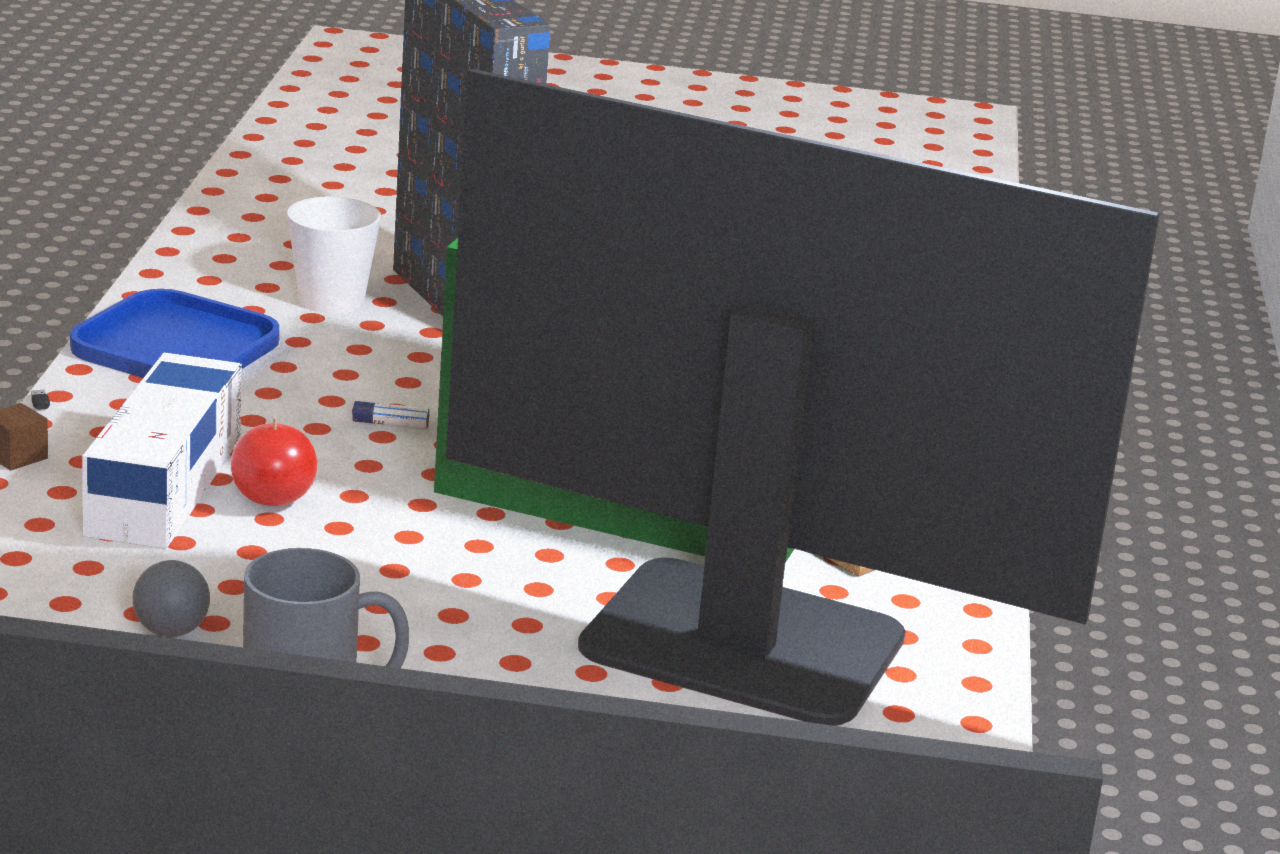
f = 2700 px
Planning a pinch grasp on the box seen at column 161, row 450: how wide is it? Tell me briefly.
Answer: Roughly 0.10 m.
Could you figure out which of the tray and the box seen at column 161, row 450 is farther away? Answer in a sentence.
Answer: The more distant is the tray.
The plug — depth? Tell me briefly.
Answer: Close to 2.32 m.
